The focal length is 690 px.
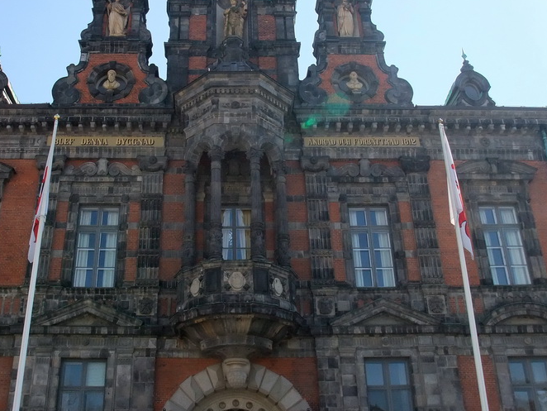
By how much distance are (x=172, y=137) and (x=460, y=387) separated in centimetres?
1040

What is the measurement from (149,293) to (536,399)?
406 inches

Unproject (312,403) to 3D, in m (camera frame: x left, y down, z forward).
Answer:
(-0.96, 4.93, 17.54)

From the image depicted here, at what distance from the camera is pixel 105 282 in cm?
1860

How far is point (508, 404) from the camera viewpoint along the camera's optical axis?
59.2ft

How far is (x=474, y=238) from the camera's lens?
20074 mm

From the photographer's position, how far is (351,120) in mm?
20565

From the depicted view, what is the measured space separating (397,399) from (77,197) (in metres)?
10.2

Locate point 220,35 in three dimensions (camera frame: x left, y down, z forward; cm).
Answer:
(175, -559, 2230)

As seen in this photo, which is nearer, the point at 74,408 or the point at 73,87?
the point at 74,408

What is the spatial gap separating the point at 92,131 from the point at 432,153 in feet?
33.3

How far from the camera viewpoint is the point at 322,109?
20.7 meters

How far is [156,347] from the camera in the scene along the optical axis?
58.1ft

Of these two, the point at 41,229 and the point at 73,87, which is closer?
the point at 41,229

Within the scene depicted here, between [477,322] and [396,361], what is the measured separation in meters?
2.42

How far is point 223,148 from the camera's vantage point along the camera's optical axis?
62.3 feet

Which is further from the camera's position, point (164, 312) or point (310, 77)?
point (310, 77)

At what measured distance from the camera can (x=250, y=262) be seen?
17132 mm

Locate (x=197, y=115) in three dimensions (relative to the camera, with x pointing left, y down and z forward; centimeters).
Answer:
(217, -258, 1955)

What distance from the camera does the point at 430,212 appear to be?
19971mm

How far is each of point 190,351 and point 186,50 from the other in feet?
31.3
